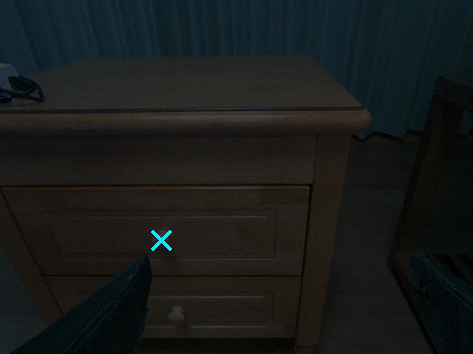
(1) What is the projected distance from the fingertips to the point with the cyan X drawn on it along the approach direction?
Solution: 238 millimetres
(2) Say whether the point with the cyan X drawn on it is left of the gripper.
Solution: Yep
